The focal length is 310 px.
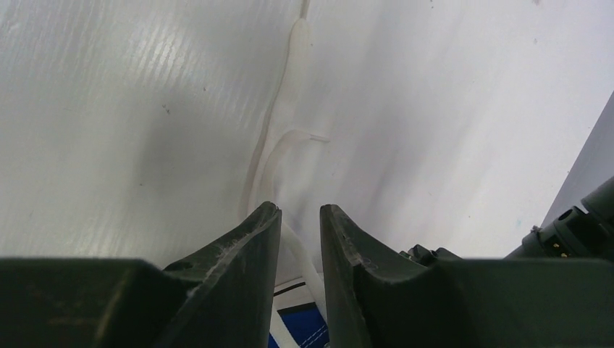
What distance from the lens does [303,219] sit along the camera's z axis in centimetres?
19.5

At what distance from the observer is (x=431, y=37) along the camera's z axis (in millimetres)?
200

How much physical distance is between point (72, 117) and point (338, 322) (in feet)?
0.399

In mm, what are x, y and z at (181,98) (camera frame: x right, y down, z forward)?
(-54, -32, 136)

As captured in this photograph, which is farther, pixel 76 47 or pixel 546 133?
pixel 546 133

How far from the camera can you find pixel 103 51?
0.117 metres

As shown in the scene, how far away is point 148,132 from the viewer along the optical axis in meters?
0.134

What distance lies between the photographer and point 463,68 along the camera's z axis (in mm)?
225

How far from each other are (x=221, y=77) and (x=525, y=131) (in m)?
0.298

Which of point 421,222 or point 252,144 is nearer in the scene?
point 252,144

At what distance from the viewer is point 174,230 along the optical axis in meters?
0.155

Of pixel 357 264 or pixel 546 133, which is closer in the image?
pixel 357 264

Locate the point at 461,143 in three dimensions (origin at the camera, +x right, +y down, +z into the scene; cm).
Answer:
(12.8, -2.4, 25.4)

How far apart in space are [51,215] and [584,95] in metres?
0.475

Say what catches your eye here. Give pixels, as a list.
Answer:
- loose lace strand (279, 131)

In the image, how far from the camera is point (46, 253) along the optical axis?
0.129 m

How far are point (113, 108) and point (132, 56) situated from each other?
0.88 inches

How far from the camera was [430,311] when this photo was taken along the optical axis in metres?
0.036
